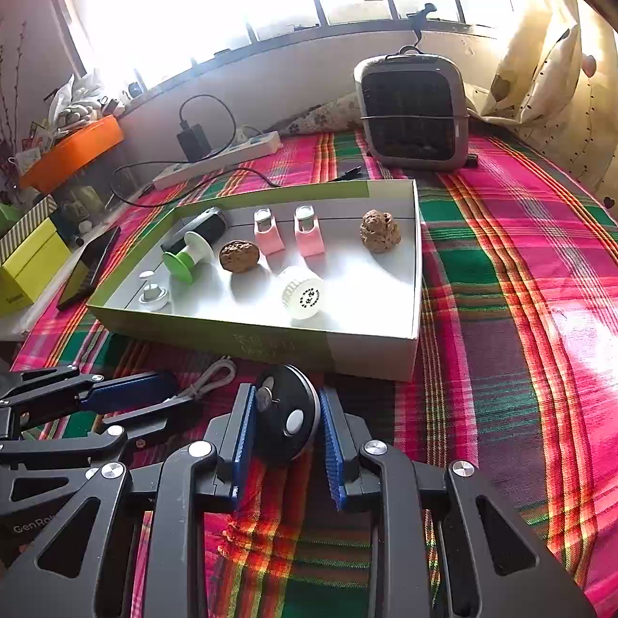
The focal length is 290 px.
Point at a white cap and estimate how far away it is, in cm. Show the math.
Location: (303, 286)
Endpoints: (299, 265), (306, 318)
Span in pixels = √((306 − 299)² + (318 − 265)²) = 53 px
True span ≈ 3.0 cm
Depth = focal length × true span / span in pixels = 290 × 3.0 / 53 = 16.4 cm
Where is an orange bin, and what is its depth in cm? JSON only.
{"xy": [75, 151], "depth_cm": 39.9}
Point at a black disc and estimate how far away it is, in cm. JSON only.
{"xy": [284, 389], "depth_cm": 11.4}
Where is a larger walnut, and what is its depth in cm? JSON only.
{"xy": [379, 230], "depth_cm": 17.5}
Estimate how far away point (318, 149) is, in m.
0.394
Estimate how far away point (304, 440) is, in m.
0.098
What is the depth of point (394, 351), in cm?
11.3
